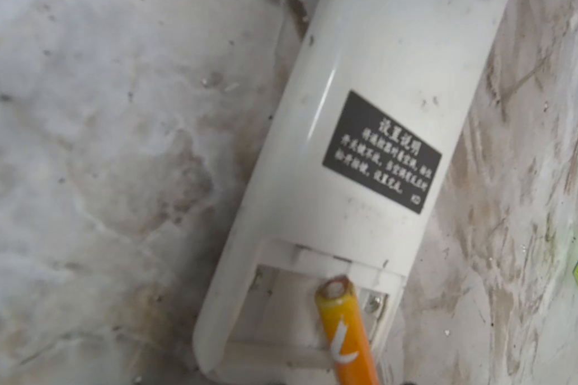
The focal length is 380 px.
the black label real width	1.7cm
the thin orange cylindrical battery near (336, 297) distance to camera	9.1cm
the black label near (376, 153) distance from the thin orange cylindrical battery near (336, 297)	3.4cm
